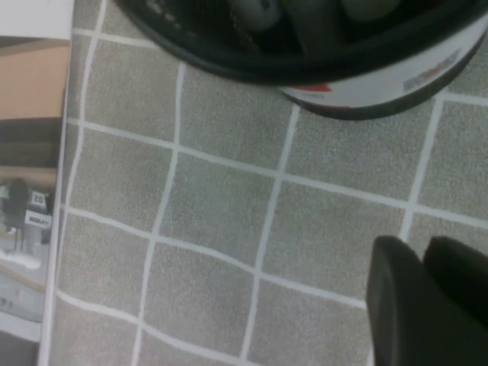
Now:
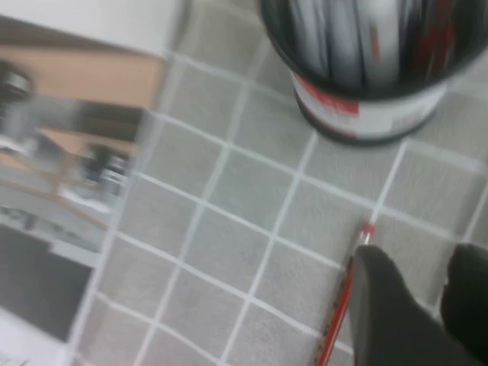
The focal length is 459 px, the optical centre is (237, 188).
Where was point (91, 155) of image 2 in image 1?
[4, 193]
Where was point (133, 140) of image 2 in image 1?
[52, 166]
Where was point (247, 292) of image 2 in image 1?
[237, 356]
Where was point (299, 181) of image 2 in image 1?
[281, 184]
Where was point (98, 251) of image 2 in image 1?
[39, 320]
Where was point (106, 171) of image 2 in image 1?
[26, 213]
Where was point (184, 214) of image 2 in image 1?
[133, 256]
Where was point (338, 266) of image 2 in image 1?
[361, 305]
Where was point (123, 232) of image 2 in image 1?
[63, 292]
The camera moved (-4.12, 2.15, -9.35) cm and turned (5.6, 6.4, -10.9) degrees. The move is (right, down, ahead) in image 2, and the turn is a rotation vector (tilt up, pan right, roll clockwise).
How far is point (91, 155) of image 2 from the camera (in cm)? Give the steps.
Match in image 1: (4, 193)
Lens distortion: small
Without the rotation = (4, 193) rotated by (-5.6, -6.4, 10.9) degrees = (-66, 187)
Parallax in x = -66 - 91 = -157 px
Pixels from centre = -66 - 237 = -303 px
Depth = (focal length · move right - pixels from centre · move ahead) / parallax = (459 · (-4.12) - (-303) · (-9.35)) / (-157) = (-1891.08 - 2833.05) / (-157) = -4724.13 / (-157) = 30.1 cm
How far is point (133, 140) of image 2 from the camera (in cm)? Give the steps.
Match in image 1: (52, 166)
Lens distortion: small
Without the rotation = (52, 166) rotated by (-5.6, -6.4, 10.9) degrees = (-6, 169)
Parallax in x = -6 - 133 = -139 px
Pixels from centre = -6 - 237 = -243 px
Depth = (focal length · move right - pixels from centre · move ahead) / parallax = (459 · (-4.12) - (-243) · (-9.35)) / (-139) = (-1891.08 - 2272.05) / (-139) = -4163.13 / (-139) = 30.0 cm
